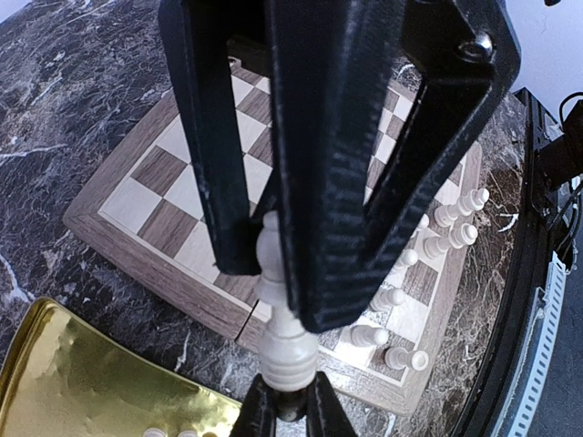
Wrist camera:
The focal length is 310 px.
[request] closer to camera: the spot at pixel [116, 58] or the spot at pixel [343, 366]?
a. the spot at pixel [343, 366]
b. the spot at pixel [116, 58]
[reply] a
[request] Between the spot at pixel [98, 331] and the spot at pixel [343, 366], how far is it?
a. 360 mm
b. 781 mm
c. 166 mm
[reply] c
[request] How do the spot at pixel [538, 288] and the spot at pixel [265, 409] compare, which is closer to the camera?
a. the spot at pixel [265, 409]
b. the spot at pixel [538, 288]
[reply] a
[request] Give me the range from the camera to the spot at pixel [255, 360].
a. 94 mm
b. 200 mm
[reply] b
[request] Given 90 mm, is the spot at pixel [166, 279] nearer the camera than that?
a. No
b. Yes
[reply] a
